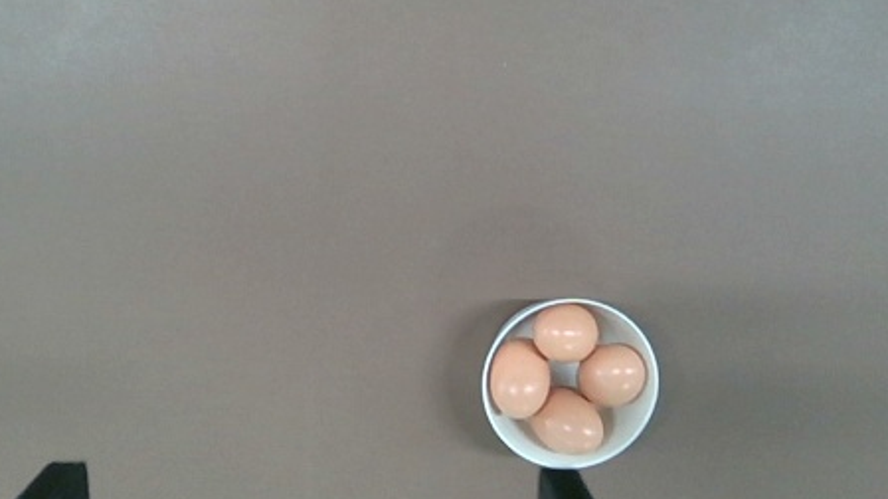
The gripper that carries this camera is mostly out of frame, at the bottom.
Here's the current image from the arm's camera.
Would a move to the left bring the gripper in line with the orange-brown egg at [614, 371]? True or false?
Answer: False
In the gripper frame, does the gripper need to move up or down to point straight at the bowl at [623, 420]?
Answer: For pointing at the bowl at [623, 420], the required vertical shift in the gripper's own frame is down.
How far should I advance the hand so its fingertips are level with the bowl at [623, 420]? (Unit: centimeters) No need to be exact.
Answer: Approx. 34 cm.
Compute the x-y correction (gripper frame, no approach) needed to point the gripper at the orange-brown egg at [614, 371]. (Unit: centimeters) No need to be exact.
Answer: Go 18 cm to the right and 9 cm down.
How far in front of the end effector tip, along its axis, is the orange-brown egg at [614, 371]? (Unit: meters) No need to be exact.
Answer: About 0.34 m, forward only.
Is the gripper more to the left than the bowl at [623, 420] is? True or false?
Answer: True
